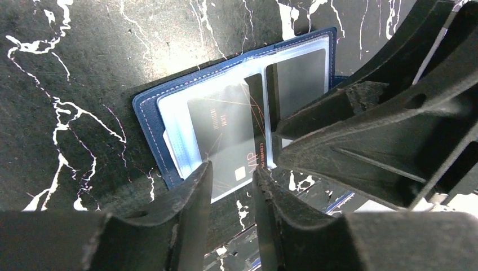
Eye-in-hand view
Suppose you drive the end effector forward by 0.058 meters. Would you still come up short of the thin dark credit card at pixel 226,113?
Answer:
nope
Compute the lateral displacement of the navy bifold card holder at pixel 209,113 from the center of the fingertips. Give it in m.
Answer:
From here, 0.013 meters left.
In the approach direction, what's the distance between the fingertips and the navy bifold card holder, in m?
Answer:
0.029 meters from the fingertips.
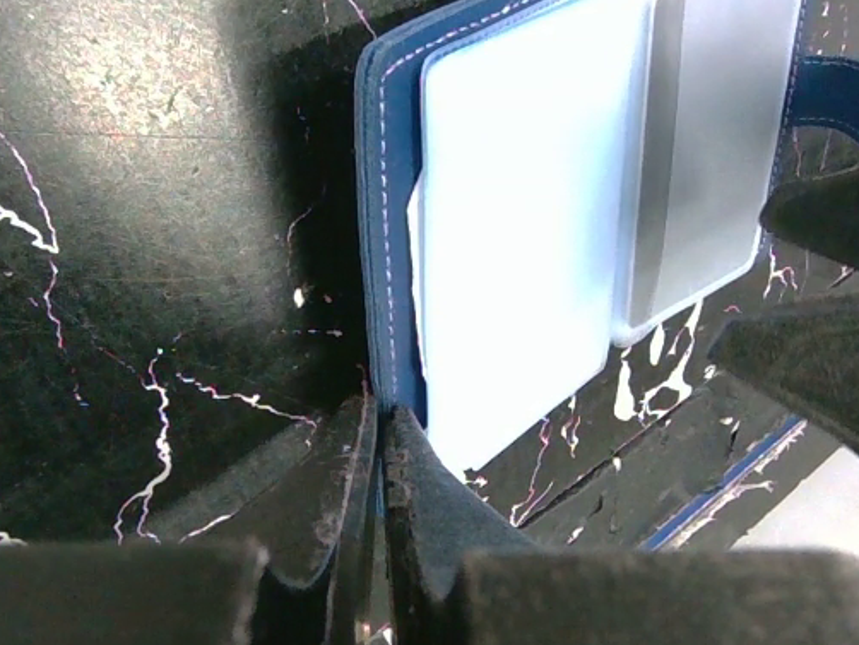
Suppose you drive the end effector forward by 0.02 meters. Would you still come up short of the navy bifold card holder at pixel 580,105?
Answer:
yep
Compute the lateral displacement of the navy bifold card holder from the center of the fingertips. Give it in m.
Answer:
From here, 0.039 meters right.
